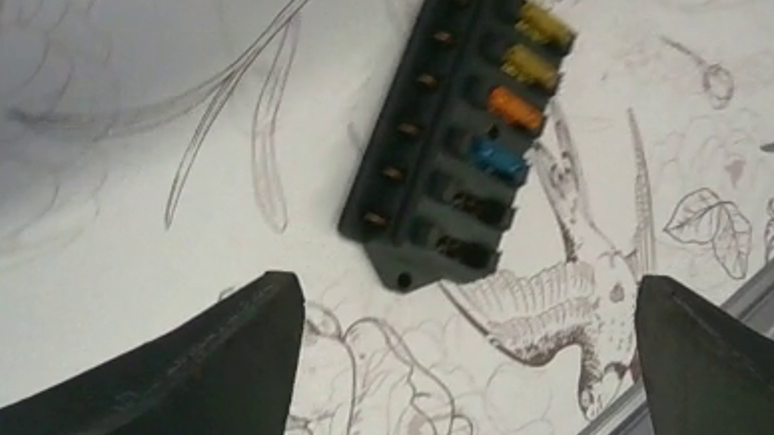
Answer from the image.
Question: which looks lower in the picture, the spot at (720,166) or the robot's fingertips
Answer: the robot's fingertips

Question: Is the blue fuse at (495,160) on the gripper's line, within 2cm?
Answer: no

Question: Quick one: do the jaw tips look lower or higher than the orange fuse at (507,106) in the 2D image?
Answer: lower

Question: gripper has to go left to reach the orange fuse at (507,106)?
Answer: no

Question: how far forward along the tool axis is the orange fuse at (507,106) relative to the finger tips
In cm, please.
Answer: approx. 9.5cm

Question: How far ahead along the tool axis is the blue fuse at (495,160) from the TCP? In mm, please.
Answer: approx. 80mm

